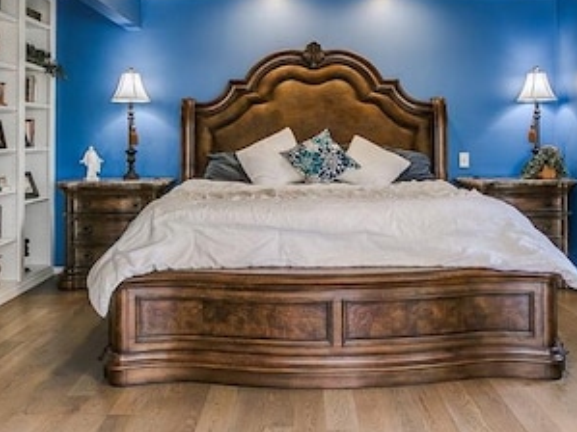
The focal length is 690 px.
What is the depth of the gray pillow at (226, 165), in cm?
545.7
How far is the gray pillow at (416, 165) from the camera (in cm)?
553.5
